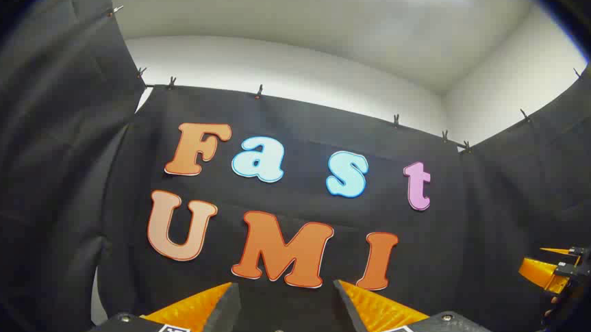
As for the surface at x=148, y=189 and the surface at x=161, y=43, the farther away is the surface at x=161, y=43.
The picture puts the surface at x=190, y=103 at a depth of 43.4 inches.
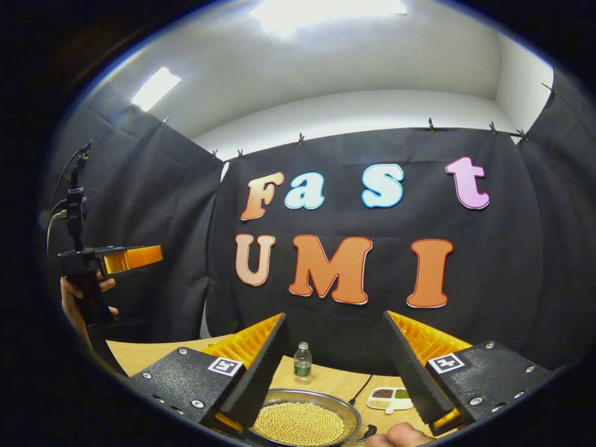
As for the surface at x=443, y=243 and the surface at x=214, y=295, the farther away is the surface at x=214, y=295.
The picture puts the surface at x=297, y=295 at a depth of 29.4 inches.
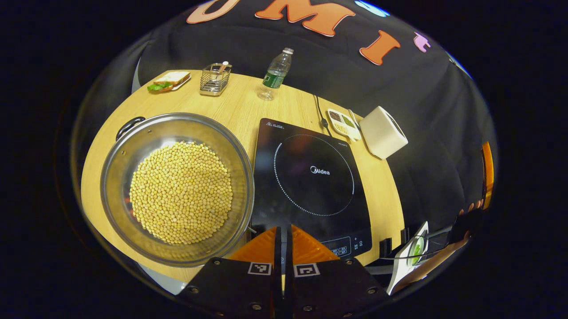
As for the worktop near x=248, y=106 and the cooktop near x=310, y=177, the farther away is the worktop.
The picture puts the surface at x=360, y=184 at a depth of 11.2 inches.
